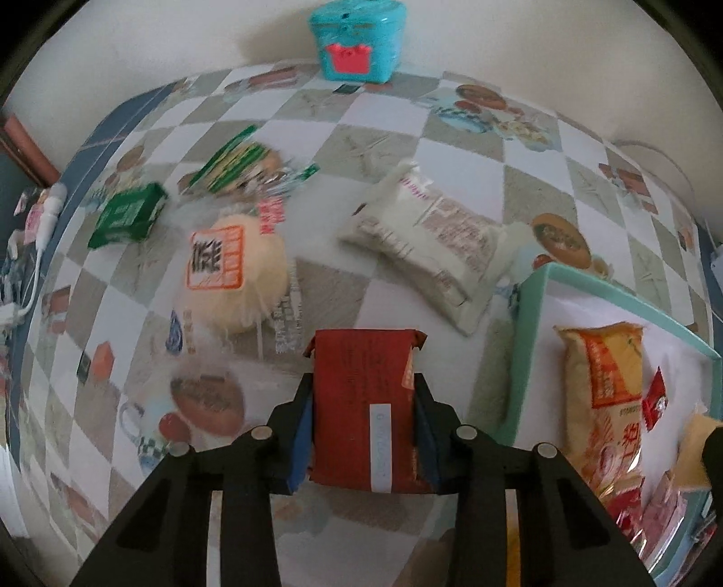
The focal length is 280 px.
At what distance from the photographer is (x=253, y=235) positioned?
0.107m

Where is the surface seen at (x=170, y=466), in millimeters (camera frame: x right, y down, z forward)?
(-56, 46, 58)

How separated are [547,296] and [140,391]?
0.253 metres

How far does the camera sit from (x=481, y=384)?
127mm

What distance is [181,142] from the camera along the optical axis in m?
0.199

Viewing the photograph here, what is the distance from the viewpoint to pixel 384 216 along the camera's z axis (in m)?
0.132

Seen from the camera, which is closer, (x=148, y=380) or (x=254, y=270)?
(x=254, y=270)

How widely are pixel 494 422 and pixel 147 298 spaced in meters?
0.224

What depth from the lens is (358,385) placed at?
0.336 feet

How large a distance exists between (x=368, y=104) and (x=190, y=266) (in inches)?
8.07

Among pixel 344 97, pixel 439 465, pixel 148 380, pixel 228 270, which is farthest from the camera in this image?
pixel 344 97

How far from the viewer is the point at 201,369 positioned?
0.134 m

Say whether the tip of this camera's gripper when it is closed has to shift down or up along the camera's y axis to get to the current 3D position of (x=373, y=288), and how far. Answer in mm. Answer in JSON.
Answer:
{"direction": "up", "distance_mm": 46}

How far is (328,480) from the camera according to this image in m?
0.092

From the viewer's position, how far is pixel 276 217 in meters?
0.119

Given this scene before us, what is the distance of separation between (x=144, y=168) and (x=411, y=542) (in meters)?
0.373

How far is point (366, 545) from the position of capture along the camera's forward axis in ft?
0.342

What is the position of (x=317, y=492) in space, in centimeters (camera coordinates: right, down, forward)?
(-2.1, 9.0, 11.4)

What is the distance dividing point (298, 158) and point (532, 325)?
0.594 feet

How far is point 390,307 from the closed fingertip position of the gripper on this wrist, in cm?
4.1

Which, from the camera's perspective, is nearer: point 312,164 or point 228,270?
point 228,270

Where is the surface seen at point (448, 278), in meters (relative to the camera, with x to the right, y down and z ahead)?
(0.043, -0.015, 0.129)

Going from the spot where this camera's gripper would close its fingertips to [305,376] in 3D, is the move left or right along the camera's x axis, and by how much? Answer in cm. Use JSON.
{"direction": "left", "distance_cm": 2.3}

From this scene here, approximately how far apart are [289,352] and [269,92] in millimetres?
268

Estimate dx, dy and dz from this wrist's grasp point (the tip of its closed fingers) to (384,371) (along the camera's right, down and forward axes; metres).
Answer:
(0.010, -0.011, -0.026)

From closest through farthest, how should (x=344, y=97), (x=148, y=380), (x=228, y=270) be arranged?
1. (x=228, y=270)
2. (x=148, y=380)
3. (x=344, y=97)

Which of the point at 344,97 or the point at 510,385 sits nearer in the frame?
the point at 510,385
